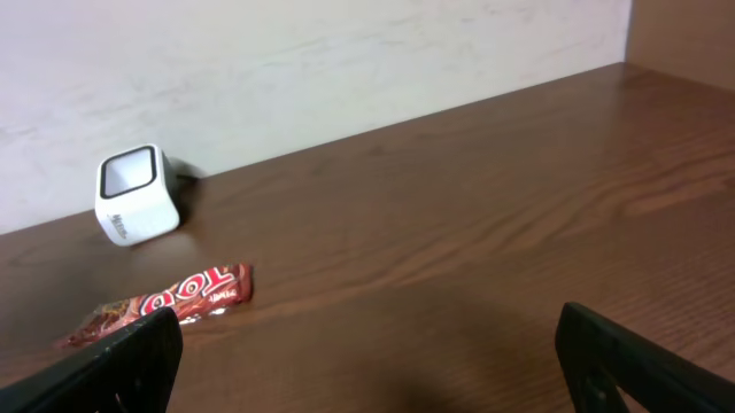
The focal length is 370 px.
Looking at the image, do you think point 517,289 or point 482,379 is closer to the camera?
point 482,379

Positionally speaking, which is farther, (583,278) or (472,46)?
(472,46)

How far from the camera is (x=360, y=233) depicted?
0.390 metres

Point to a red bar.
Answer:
(160, 301)

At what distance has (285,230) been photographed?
427 mm

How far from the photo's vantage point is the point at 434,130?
1.825 feet

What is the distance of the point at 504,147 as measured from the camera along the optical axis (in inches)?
18.45

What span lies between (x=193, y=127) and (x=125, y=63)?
0.381ft

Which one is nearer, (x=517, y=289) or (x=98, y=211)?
(x=517, y=289)

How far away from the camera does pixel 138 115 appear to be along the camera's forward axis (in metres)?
0.537

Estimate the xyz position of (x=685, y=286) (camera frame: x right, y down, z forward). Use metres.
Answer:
(0.223, 0.057, 0.257)

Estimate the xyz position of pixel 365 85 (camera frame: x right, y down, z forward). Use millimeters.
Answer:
(3, -183, 570)

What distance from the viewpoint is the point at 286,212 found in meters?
0.458

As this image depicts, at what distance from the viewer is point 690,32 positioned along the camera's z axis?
498 millimetres

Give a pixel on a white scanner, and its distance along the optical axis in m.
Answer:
[137, 196], 0.455 m

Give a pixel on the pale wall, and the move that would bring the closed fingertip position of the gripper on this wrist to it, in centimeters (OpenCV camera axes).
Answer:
(343, 57), offset (-2.9, -25.0, 44.9)

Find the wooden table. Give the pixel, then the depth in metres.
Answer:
[461, 230], 0.359 metres

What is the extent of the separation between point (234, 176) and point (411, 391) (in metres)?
0.444

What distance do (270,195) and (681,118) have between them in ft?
1.681

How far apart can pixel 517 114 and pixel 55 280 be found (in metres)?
0.644

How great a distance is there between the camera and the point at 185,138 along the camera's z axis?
0.565 meters
